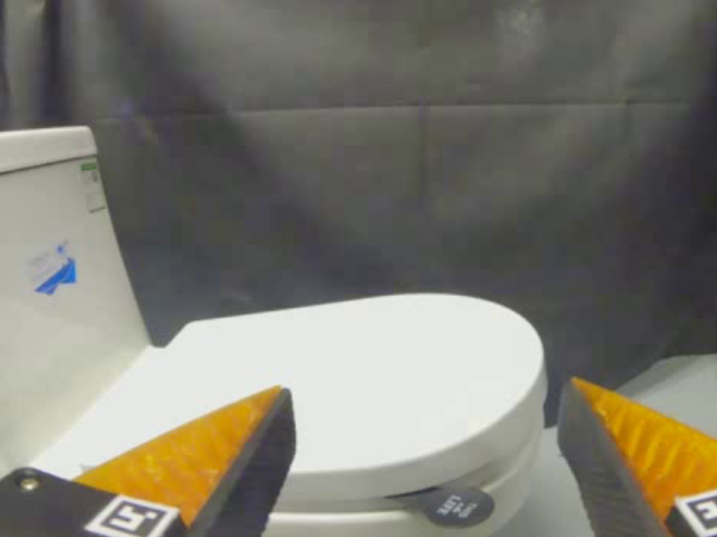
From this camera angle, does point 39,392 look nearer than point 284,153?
Yes

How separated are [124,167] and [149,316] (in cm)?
31.4

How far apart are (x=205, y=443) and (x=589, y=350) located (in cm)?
91.7

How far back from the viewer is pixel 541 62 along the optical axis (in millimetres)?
709

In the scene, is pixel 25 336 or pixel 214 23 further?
pixel 214 23

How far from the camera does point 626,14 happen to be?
0.66m

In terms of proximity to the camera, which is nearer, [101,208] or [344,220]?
[101,208]

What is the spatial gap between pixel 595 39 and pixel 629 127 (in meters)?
0.18

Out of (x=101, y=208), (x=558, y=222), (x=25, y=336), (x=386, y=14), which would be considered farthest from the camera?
(x=558, y=222)

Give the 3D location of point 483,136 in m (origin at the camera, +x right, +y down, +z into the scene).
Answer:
(0.195, -0.235, 0.752)

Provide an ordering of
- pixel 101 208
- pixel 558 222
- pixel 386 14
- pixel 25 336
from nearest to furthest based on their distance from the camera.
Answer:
pixel 25 336
pixel 101 208
pixel 386 14
pixel 558 222

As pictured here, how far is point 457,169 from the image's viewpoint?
2.531 ft

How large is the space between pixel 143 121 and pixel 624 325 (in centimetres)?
97.1

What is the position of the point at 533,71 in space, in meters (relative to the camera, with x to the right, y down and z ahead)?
(0.274, -0.356, 0.715)

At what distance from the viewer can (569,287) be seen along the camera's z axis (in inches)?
32.85

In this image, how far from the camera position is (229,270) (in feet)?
2.82

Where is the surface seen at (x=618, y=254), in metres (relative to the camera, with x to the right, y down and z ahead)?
(0.454, -0.018, 0.809)

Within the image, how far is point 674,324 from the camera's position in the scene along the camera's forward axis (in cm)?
90.9

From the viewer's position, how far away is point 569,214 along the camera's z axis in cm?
78.2

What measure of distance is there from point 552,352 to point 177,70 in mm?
871

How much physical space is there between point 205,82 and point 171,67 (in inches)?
2.90

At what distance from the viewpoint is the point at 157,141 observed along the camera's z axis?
78.7 cm

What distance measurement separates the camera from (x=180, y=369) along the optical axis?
47.9 centimetres
